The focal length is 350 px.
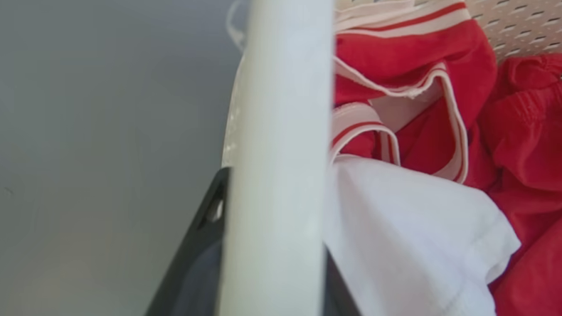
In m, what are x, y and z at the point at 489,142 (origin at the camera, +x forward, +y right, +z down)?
(0.188, 0.106, -0.008)

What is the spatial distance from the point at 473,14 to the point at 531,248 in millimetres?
110

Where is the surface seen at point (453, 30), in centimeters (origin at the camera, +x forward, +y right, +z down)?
(14.6, 6.9, -5.1)

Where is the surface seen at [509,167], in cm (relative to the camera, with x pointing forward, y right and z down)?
(17.4, 10.7, 0.5)

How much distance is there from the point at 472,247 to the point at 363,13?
0.102m

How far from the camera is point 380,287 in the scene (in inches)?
5.46

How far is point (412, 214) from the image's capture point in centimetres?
13.4

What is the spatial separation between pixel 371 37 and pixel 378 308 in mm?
106

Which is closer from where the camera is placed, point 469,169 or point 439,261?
point 439,261

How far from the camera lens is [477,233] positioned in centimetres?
14.7

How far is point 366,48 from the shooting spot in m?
0.140

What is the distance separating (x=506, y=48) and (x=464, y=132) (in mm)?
75

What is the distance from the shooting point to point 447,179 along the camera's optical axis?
0.150 meters

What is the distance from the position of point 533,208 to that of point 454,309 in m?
0.071

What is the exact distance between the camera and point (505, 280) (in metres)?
0.162

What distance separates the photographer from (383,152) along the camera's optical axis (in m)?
0.154

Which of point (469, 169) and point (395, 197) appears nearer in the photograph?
point (395, 197)

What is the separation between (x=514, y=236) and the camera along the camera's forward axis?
0.156 m

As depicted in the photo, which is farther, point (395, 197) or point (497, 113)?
point (497, 113)

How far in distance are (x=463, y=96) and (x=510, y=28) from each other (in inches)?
2.29

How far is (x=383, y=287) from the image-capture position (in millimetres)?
138
